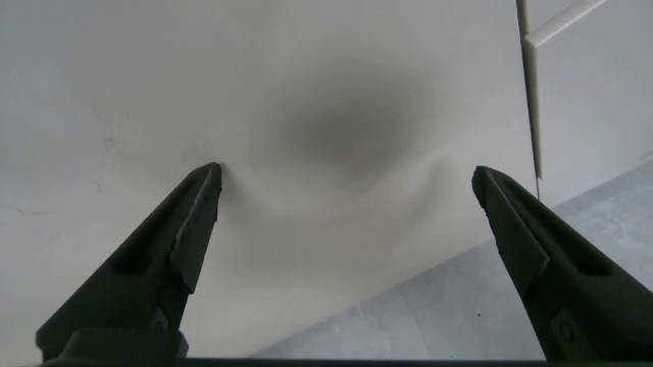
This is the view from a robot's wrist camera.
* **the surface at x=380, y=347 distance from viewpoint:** 65 centimetres
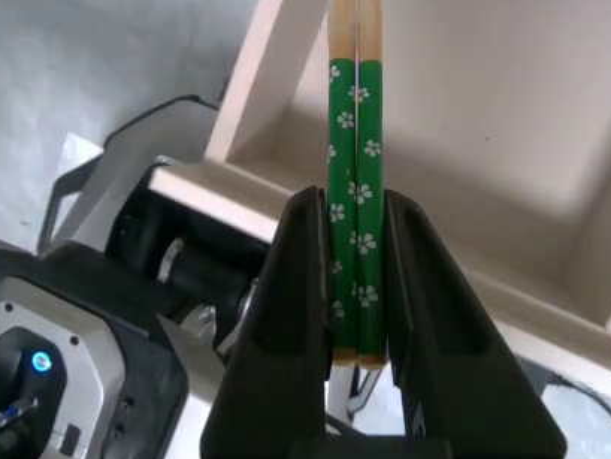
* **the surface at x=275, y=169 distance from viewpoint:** 48 centimetres
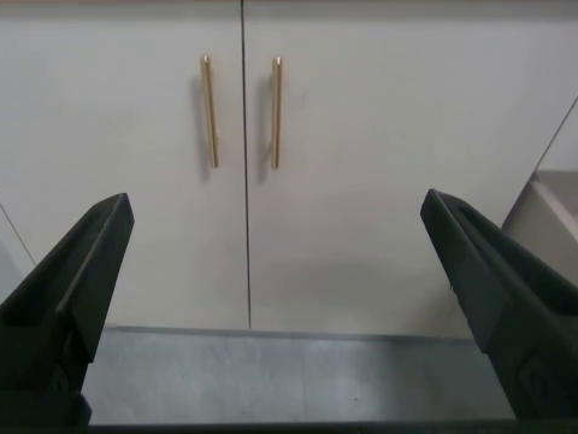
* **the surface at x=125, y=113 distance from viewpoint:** 48 centimetres
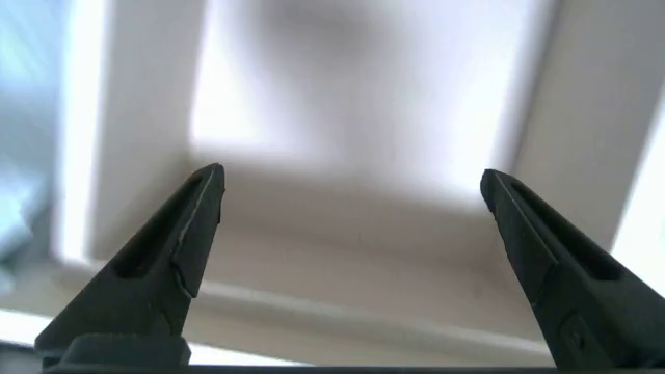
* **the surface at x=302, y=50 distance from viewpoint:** 32 centimetres
